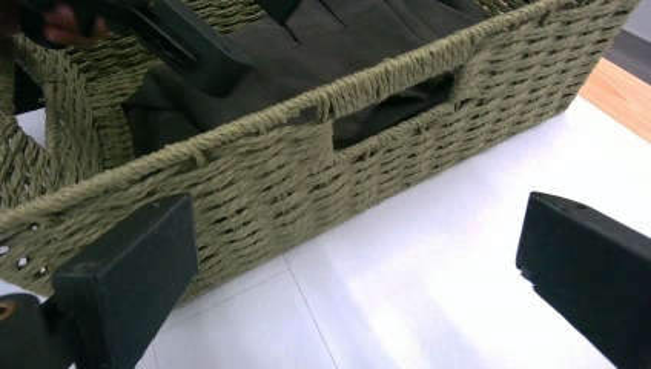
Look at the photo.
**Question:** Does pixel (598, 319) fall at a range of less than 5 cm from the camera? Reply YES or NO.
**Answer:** NO

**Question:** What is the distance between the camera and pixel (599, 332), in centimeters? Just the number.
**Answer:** 7.1

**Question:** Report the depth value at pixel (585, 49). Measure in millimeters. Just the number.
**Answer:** 231

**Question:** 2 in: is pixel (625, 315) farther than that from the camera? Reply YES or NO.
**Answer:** YES

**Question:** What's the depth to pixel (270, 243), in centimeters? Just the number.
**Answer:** 20.2

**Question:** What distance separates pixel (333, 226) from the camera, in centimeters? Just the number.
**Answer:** 23.7

